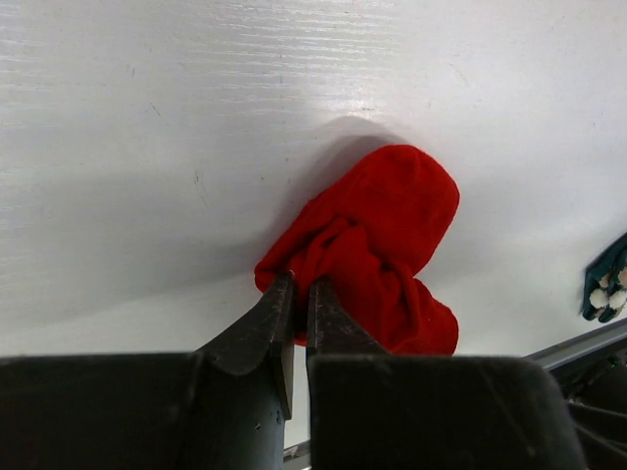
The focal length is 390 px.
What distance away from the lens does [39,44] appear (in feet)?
0.306

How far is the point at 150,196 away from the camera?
0.124 m

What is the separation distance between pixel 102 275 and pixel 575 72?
213 millimetres

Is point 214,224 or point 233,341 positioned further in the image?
point 214,224

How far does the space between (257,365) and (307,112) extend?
9.1cm

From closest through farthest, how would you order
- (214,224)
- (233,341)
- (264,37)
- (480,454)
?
(480,454) < (233,341) < (264,37) < (214,224)

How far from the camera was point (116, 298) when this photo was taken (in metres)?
0.138

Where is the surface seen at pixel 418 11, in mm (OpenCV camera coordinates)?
(35, -73, 128)

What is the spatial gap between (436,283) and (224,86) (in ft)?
0.513

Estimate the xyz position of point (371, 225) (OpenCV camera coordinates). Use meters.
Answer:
(0.022, -0.004, 0.153)

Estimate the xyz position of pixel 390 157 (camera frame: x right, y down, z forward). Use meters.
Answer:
(0.028, -0.029, 0.145)

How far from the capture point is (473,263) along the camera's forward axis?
0.733ft

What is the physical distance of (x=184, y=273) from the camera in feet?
0.474

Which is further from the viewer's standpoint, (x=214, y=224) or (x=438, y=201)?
(x=438, y=201)

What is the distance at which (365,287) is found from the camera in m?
0.146

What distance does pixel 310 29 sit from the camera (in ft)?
0.384

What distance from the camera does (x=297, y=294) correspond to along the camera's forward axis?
0.134 meters

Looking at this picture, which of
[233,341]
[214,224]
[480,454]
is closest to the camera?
[480,454]

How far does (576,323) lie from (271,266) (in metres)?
0.329

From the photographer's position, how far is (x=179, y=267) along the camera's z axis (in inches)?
5.60

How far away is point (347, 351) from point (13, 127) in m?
0.099

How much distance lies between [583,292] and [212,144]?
0.328 metres
